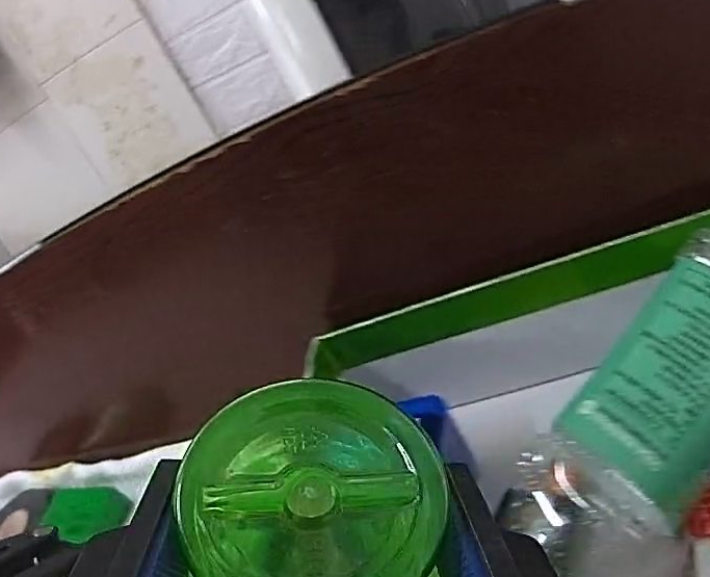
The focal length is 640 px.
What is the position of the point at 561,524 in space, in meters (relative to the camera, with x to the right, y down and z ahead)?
(0.083, 0.092, 0.232)

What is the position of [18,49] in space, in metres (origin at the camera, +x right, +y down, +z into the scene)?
(-0.458, -0.336, 0.752)

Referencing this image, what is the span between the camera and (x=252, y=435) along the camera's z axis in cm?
10.5

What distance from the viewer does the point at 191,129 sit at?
2.718ft

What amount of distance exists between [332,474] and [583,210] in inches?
7.91

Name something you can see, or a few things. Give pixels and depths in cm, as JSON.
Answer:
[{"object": "teal-labelled plastic bottle", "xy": [673, 373], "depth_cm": 18.2}]

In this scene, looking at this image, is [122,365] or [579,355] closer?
[579,355]

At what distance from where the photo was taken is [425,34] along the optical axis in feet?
0.878

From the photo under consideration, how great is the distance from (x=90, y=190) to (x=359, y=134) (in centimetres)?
75.0

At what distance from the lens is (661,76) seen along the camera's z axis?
0.224 meters

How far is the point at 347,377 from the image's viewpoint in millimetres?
312

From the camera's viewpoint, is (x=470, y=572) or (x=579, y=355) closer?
(x=470, y=572)

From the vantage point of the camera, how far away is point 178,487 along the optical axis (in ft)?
0.326

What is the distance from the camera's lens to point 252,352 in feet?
1.064

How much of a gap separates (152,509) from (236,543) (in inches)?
0.59

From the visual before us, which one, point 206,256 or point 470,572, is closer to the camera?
point 470,572

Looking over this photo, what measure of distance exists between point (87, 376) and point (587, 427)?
282 millimetres

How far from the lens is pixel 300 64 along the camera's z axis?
0.922 ft
